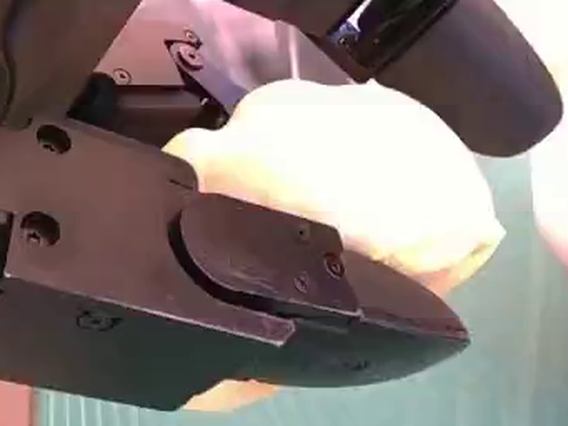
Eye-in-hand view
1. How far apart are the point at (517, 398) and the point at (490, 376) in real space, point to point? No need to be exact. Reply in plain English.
The real-world distance between the point at (517, 398) and the point at (490, 376) is approximately 2 cm.
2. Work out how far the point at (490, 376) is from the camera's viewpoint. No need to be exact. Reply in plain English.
Relative to the camera, the point at (490, 376) sits at a depth of 36 cm.
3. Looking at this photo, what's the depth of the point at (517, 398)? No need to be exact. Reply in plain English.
The range from the camera to the point at (517, 398) is 34 cm.
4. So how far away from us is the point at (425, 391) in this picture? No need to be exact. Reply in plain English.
The point at (425, 391) has a depth from the camera of 36 cm.
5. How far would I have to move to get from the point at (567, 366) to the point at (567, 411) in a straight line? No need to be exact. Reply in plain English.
The real-world distance between the point at (567, 366) and the point at (567, 411) is approximately 3 cm.
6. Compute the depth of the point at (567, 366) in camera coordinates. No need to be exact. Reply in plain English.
The z-distance from the camera to the point at (567, 366) is 35 cm.
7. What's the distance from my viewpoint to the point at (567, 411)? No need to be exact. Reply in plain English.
From the lens, the point at (567, 411) is about 33 cm away.
